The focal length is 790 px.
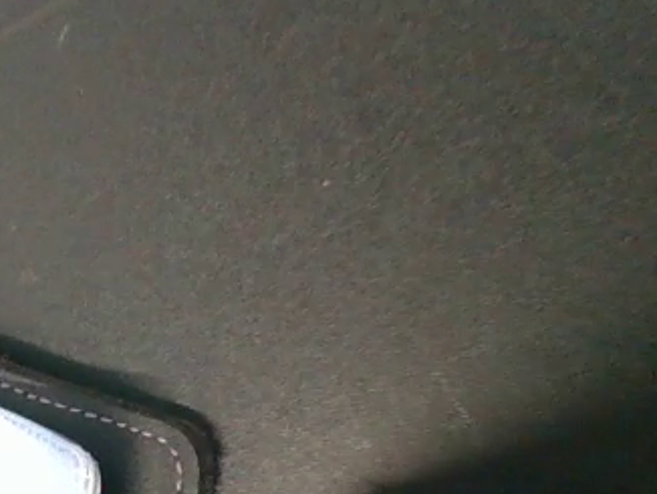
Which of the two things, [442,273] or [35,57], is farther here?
[35,57]

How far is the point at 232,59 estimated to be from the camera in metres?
0.101

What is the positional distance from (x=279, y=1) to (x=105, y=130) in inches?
1.29

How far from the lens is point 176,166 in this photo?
10.6 cm

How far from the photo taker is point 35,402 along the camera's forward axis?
116 mm

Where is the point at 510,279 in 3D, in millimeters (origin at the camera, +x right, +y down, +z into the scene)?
(19, 3, 83)

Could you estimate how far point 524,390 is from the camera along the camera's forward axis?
8.3 centimetres

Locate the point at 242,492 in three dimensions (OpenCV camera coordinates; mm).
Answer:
(-11, 33, 102)

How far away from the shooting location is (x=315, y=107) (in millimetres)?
95

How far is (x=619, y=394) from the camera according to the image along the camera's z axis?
0.078 metres

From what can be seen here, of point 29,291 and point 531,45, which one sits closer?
point 531,45

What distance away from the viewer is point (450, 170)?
0.086 metres

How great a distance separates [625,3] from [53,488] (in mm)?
92

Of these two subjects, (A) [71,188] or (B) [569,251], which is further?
(A) [71,188]

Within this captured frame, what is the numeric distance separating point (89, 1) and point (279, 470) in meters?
0.070

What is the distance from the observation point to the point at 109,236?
113 millimetres

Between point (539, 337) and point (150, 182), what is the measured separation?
56 mm

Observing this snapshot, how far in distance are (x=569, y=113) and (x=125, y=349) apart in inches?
2.67

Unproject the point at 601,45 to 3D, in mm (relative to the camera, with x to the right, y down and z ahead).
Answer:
(26, -19, 78)

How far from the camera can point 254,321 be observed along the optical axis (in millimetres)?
100

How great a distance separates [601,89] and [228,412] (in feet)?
0.194
